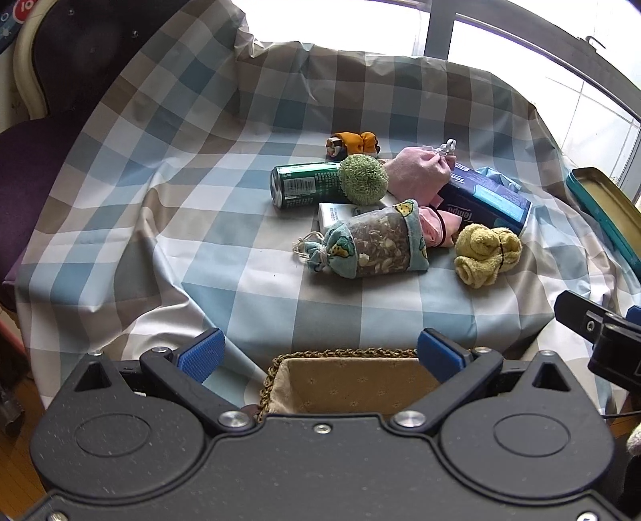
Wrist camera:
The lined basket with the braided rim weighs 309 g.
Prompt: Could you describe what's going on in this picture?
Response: A group of small items, including a can, a fuzzy ball, little pouches and a rolled-up yellow cloth, sits on a checkered cloth near a bright window. A lined basket with a braided rim is in front of them, and a dark gripper with blue pads reaches in from the bottom of the view.

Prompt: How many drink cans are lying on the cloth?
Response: Just one

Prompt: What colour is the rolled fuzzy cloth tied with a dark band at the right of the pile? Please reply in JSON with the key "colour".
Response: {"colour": "yellow"}

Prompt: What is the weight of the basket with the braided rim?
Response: 309 g

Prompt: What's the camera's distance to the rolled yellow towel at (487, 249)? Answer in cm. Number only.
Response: 30.0

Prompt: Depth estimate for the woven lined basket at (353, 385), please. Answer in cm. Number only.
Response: 25.9

